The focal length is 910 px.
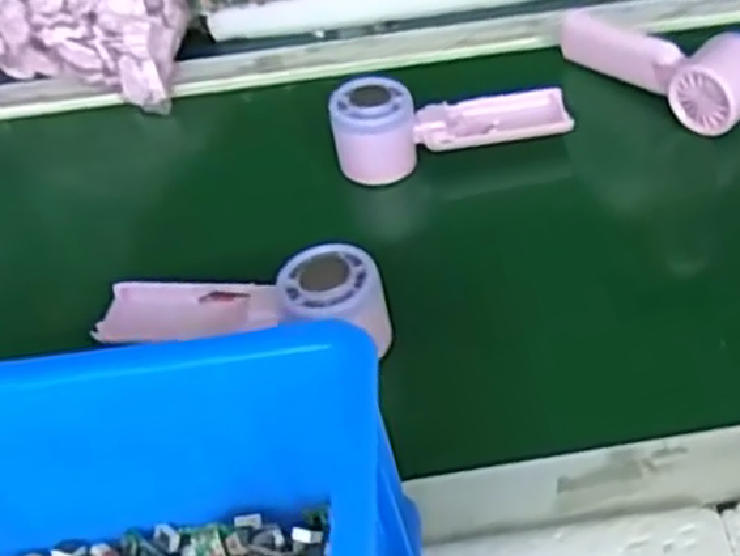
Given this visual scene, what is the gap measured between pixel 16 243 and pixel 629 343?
584 mm

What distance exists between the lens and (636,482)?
0.442 meters

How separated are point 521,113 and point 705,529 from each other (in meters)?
0.330

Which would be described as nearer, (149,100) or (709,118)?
(709,118)

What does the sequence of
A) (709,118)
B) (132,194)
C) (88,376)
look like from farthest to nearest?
(132,194) > (709,118) > (88,376)

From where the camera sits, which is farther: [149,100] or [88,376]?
[149,100]

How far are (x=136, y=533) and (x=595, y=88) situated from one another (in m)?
0.469

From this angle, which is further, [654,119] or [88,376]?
[654,119]

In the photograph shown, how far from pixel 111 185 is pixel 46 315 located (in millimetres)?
141

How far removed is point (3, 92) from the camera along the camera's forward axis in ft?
2.546

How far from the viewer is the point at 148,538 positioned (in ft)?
1.439

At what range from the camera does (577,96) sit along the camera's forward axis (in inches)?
28.18

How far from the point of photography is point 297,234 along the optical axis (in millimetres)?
915

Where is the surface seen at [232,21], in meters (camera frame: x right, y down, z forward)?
(-0.111, -0.211, 0.773)

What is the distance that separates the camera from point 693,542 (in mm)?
401

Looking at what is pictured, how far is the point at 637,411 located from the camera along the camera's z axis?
0.901m

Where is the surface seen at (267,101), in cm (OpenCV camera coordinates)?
(-9.1, -16.1, 85.1)

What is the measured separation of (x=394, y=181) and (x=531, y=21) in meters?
0.210

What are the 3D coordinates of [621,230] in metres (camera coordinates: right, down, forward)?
(0.246, -0.046, 0.867)

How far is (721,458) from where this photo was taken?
44.1 centimetres

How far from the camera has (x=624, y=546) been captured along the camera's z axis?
40.5 cm

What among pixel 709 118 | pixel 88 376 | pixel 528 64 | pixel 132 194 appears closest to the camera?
pixel 88 376

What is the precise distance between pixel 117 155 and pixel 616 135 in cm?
44.6
